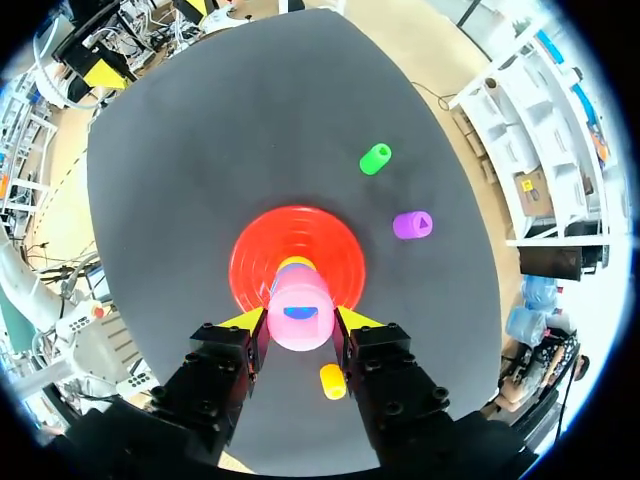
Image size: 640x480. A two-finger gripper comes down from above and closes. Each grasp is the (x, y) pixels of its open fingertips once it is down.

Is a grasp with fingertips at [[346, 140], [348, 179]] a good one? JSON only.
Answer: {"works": false, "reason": "misses"}

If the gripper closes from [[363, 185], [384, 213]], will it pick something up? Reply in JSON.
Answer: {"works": false, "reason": "misses"}

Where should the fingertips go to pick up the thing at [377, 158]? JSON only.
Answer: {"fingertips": [[360, 149], [385, 174]]}

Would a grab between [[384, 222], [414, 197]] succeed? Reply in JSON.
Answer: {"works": false, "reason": "slips"}

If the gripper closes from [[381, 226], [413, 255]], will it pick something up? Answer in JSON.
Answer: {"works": false, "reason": "slips"}

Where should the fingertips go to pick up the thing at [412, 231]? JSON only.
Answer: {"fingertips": [[407, 205], [412, 245]]}

